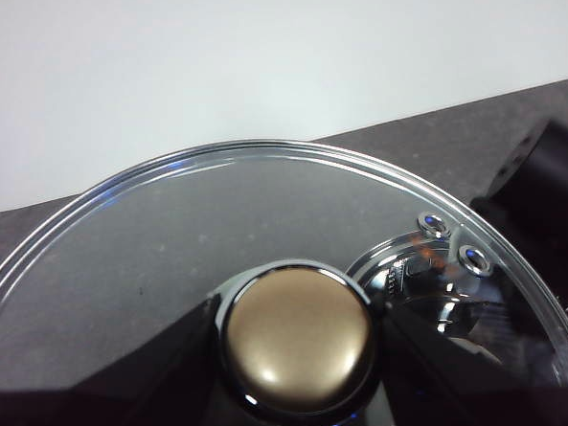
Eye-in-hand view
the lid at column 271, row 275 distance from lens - 4.5 inches.
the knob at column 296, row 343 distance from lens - 4.1 inches.
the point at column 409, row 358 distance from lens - 4.0 inches.
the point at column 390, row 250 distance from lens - 7.1 inches.
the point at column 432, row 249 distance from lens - 7.0 inches.
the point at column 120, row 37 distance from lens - 26.8 inches.
